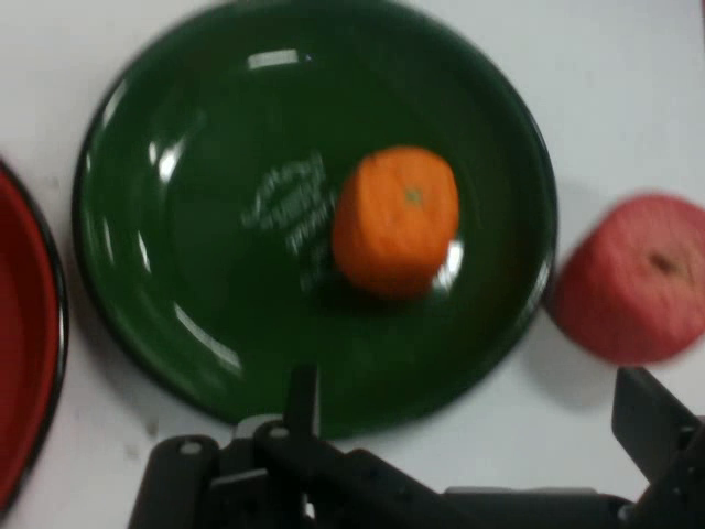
Would you say the green plate seen at [187, 220] lies more than 52 cm from where the camera is?
Answer:
no
what depth is the apple seen at [633, 280] at
[cm]
Answer:
29
Check which of pixel [325, 452] and pixel [6, 126] is farther from the camera.
Answer:
pixel [6, 126]
Determine the distance from pixel [249, 386] to the green plate seen at [187, 220]. [cm]
Answer:
9
